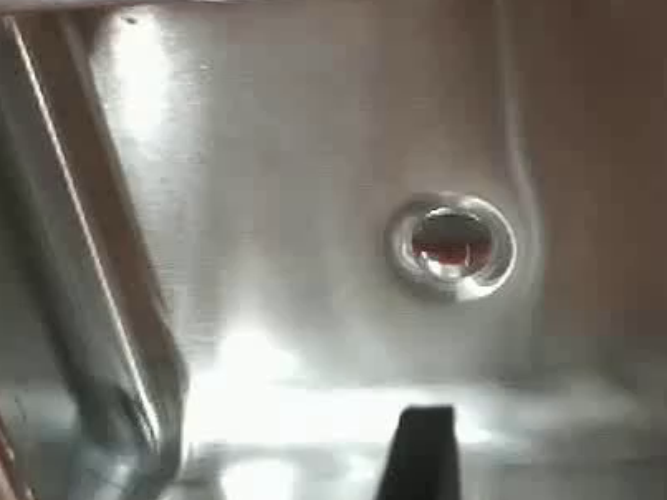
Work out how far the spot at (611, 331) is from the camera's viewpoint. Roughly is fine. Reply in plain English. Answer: The camera is 0.64 metres from the spot at (611, 331).
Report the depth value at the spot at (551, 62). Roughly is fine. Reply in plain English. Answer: Estimated at 0.57 metres.
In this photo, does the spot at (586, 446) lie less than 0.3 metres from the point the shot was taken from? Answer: no
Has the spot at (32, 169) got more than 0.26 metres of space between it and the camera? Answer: yes
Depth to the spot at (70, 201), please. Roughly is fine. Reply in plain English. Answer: Estimated at 0.64 metres.
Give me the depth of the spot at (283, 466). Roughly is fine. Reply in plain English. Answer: Its depth is about 0.69 metres.
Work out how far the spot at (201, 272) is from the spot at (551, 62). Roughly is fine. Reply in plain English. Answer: roughly 0.22 metres
